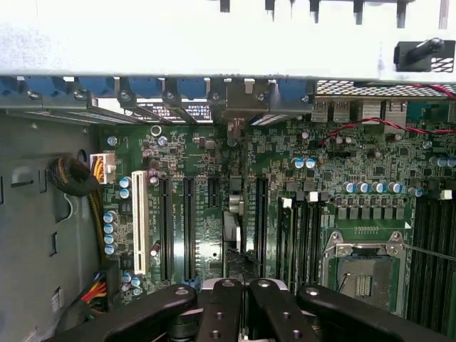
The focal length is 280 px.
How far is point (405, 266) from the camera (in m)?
0.25
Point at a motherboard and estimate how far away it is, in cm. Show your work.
Pixel: (295, 196)
Edge pixels: (104, 204), (429, 219)
Apparent span = sqrt((429 - 104)**2 + (219 - 204)**2) = 325 px
Physical span ~ 28.7 cm
Distance from the camera = focal length * physical span / apparent span = 280 * 28.7 / 325 = 24.7 cm
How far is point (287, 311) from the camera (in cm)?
8.7
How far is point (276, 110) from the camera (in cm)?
12.8
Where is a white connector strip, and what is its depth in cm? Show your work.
Pixel: (141, 251)
Edge pixels: (139, 171), (142, 273)
Apparent span = sqrt((142 - 139)**2 + (273 - 171)**2) = 102 px
Physical span ~ 8.6 cm
Distance from the camera = focal length * physical span / apparent span = 280 * 8.6 / 102 = 23.6 cm
